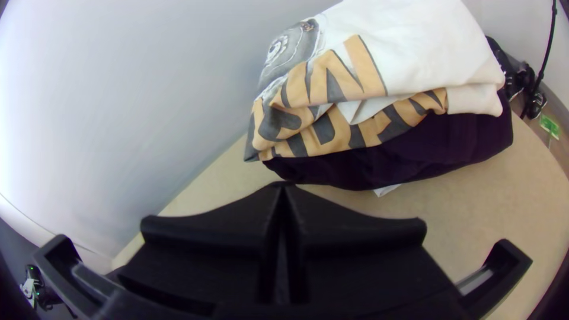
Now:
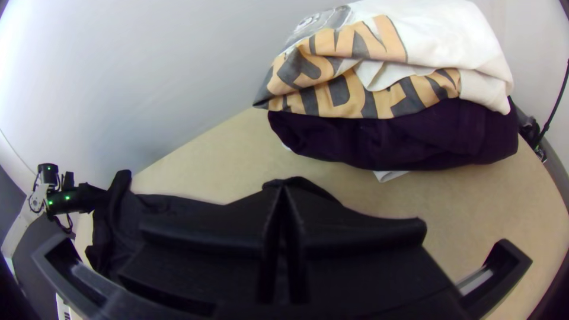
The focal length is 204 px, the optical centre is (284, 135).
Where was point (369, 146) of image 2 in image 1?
[362, 171]
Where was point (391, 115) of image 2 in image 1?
[379, 141]
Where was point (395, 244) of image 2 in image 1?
on the gripper
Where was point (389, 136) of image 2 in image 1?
[380, 159]
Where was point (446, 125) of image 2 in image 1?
[436, 141]
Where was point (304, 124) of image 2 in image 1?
[297, 160]
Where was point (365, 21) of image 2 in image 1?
[337, 49]
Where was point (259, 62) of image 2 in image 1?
[241, 82]
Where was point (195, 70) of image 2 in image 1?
[182, 107]
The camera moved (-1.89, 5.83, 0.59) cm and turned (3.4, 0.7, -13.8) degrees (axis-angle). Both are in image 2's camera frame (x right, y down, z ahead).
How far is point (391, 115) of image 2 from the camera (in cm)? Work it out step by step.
Match in image 1: (379, 141)
Lens distortion: too large to triangulate
Depth: about 17.8 cm
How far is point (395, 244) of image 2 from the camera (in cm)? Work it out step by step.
Match in image 1: it moves with the camera, so can't triangulate
Depth: about 3.7 cm
